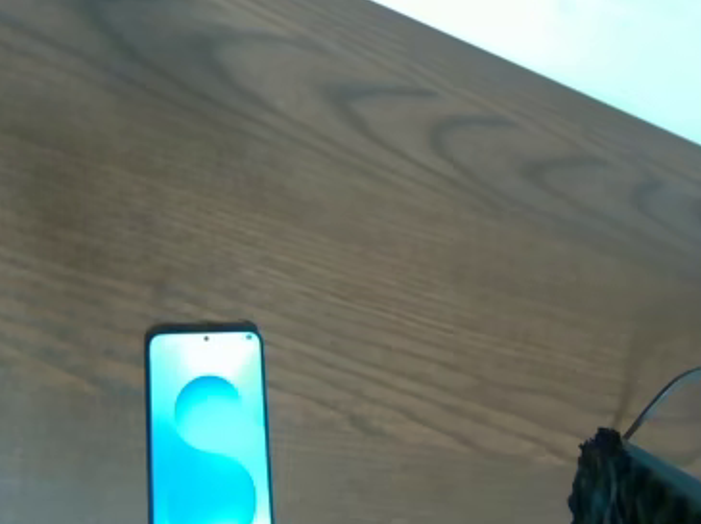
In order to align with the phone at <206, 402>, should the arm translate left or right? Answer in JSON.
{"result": "left"}
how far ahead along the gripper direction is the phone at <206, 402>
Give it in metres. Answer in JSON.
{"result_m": 0.231}
